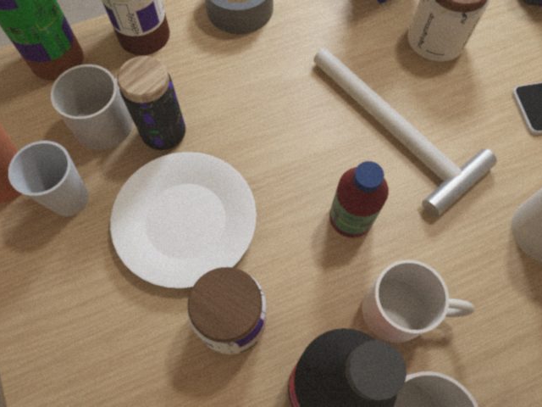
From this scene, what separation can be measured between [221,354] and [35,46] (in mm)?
450

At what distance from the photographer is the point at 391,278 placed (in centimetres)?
57.4

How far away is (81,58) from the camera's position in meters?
0.70

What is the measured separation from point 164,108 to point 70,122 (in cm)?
12.2

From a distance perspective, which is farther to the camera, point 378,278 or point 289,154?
point 289,154

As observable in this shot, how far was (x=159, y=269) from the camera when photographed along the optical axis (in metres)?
0.58

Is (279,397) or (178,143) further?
(178,143)

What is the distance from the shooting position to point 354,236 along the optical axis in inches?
23.65

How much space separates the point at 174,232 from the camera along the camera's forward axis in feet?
1.97

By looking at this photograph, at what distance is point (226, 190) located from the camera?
617 mm

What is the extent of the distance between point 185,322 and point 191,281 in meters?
0.05

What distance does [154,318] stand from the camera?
56.6cm

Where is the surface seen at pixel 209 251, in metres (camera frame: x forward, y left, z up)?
(0.592, 0.074, -0.058)

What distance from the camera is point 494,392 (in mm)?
536

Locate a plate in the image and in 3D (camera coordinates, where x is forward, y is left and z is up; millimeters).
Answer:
[182,219], at (608, 110, -19)

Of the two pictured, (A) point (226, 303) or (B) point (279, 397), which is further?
(B) point (279, 397)

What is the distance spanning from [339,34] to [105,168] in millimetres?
386

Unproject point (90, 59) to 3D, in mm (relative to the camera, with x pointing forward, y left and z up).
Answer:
(706, 259, 206)
